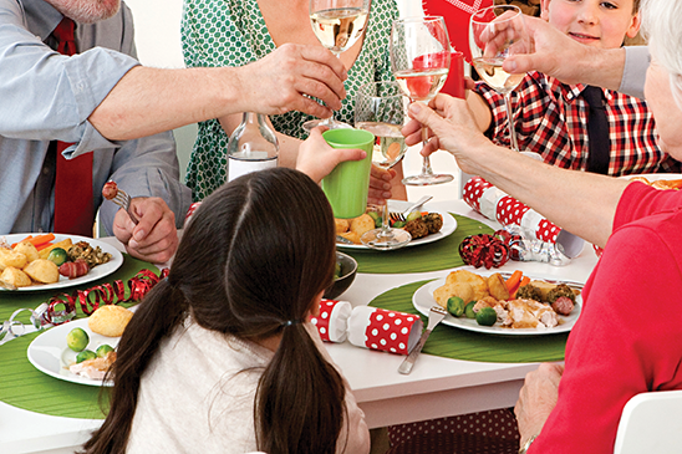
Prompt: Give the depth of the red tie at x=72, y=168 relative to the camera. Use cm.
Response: It's about 238.3 centimetres away.

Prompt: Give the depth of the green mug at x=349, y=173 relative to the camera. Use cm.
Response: It's about 211.4 centimetres away.

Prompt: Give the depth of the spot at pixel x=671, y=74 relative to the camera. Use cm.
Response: It's about 176.9 centimetres away.

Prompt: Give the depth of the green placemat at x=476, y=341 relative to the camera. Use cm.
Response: It's about 195.4 centimetres away.

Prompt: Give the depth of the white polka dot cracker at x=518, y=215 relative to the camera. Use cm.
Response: It's about 232.0 centimetres away.

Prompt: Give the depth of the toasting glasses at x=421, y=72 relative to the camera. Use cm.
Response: It's about 215.1 centimetres away.

